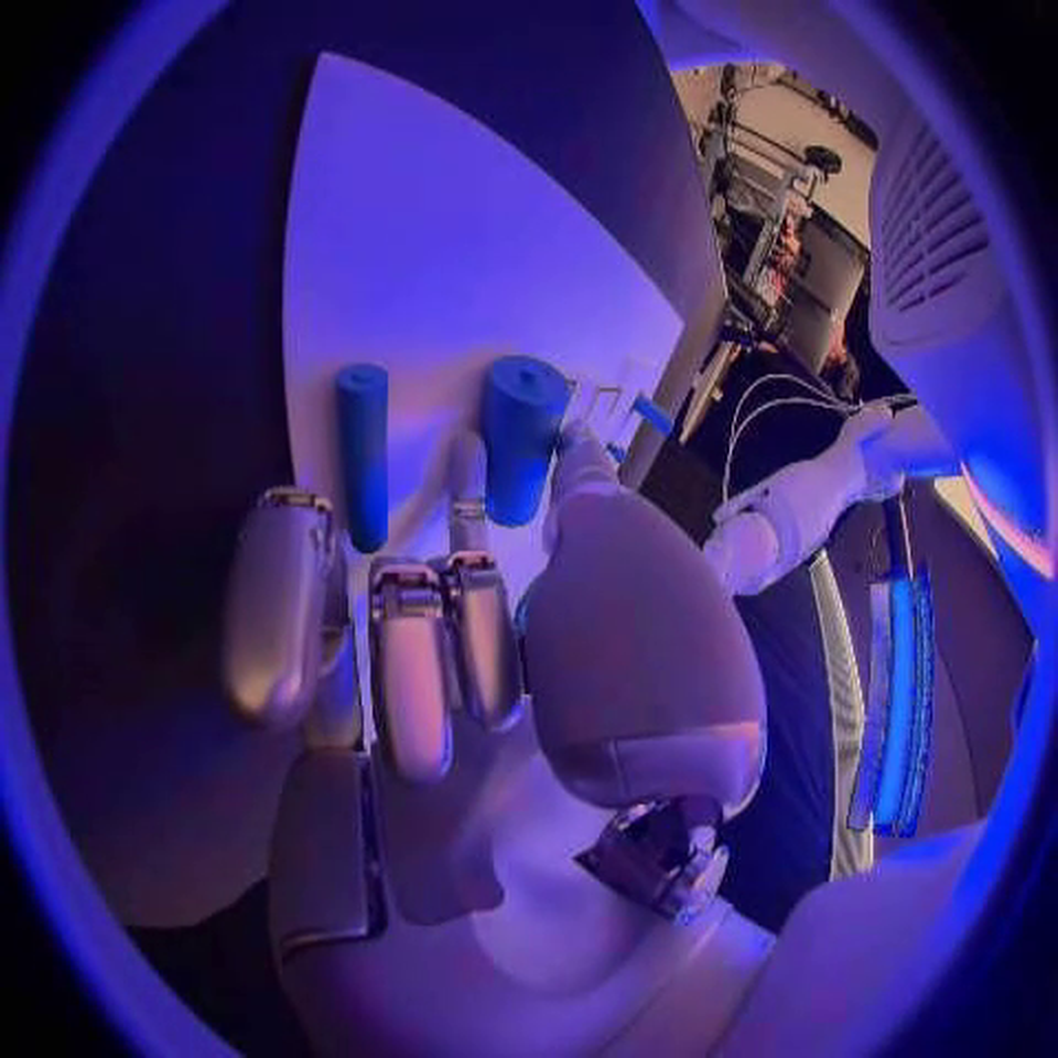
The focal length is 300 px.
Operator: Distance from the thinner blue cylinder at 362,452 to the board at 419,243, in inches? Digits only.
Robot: 2.0
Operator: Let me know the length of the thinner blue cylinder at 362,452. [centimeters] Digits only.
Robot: 5.0
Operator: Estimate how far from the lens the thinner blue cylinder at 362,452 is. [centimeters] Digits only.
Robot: 7.3
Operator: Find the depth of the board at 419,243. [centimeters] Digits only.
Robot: 6.8
